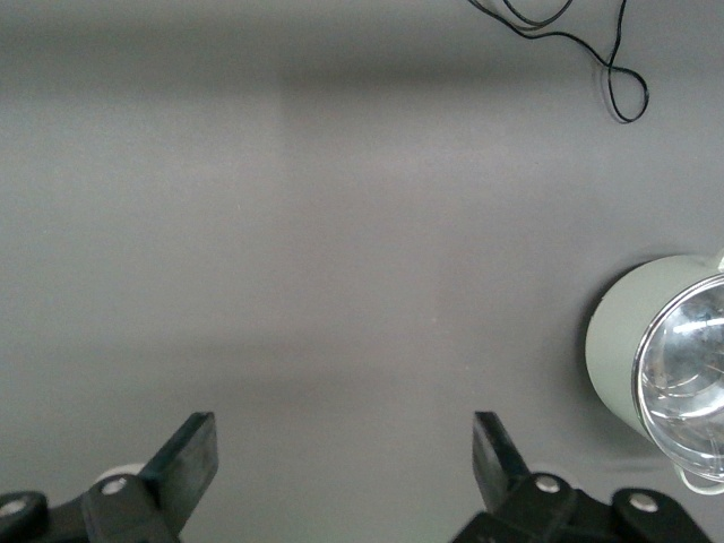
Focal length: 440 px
Prompt: Depth check: which is nearer the camera, point (7,214) or point (640,382)?
Response: Pretty sure it's point (640,382).

Prompt: Point (7,214) from point (222,85), distance? Give it in centimeters.
Response: About 35.0 centimeters apart.

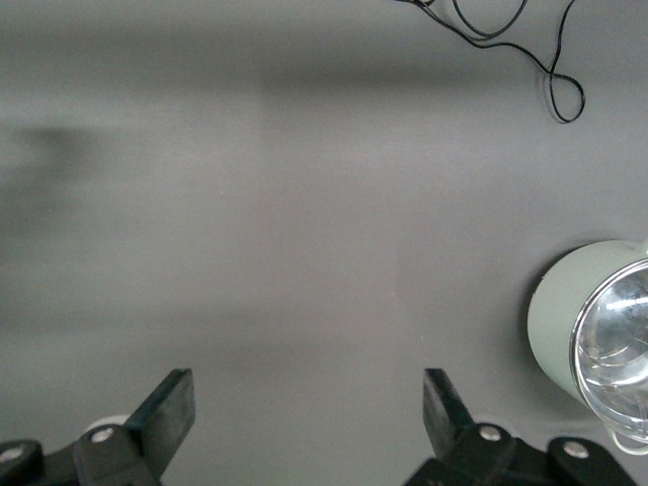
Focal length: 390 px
Prompt: Depth check: which is nearer the camera, point (585,302) or point (20,338)?
Response: Pretty sure it's point (585,302).

Prompt: Point (4,201) from point (20,338), distance? Give it in centimeters.
Response: About 22.2 centimeters apart.

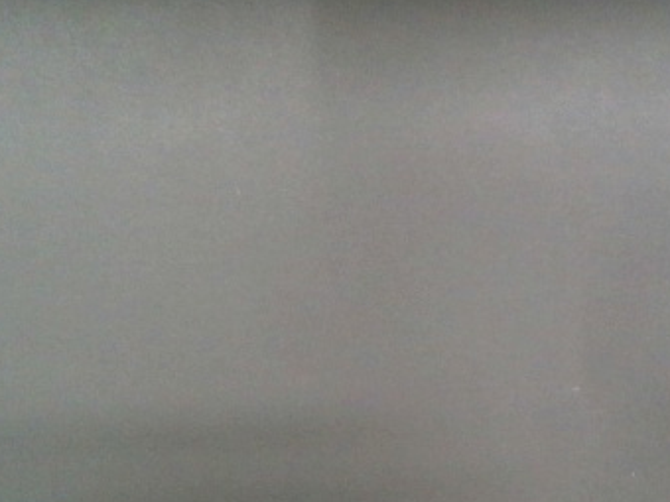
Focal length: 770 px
Prompt: Point (357,451) from point (515,302), distance? Give it in centimeters.
Response: About 17.6 centimeters apart.

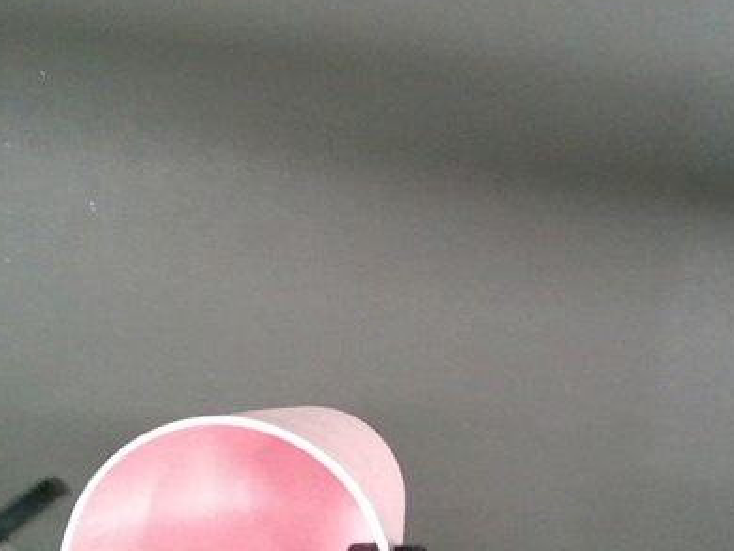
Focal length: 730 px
Prompt: Point (198,149) from point (128,53), distance? Give it in centimeters.
Response: About 9.1 centimeters apart.

